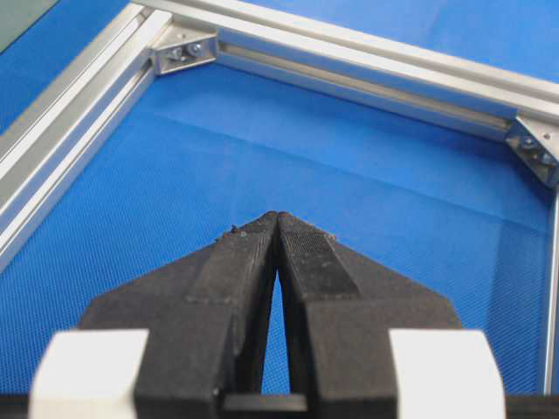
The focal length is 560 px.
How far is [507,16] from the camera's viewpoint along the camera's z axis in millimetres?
412

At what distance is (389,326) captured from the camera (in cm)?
7.1

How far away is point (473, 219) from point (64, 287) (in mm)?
203

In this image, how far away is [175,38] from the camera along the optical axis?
340 millimetres

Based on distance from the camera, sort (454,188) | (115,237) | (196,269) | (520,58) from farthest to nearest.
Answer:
(520,58) > (454,188) > (115,237) > (196,269)

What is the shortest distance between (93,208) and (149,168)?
3.7cm

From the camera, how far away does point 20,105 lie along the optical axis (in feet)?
1.062

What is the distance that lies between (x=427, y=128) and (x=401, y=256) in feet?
0.313

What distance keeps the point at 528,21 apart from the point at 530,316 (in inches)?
10.03

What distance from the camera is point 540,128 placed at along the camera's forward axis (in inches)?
11.68

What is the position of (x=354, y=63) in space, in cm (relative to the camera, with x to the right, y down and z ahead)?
(4.9, -8.2, 32.1)

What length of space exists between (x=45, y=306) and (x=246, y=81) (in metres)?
0.180

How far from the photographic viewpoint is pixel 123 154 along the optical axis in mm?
303

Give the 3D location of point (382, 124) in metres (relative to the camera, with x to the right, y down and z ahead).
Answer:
(0.066, -0.048, 0.328)

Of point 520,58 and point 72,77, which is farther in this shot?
point 520,58

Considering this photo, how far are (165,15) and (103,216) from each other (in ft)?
0.481

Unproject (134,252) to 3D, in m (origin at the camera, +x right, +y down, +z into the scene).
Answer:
(-0.064, 0.022, 0.263)

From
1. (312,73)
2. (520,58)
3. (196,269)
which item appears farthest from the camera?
(520,58)

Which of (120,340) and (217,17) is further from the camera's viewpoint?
(217,17)

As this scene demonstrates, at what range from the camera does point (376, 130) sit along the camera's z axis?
1.063ft

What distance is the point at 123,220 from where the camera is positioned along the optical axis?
0.274 meters

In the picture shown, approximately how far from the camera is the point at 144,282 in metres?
0.087

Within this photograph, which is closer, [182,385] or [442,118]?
[182,385]
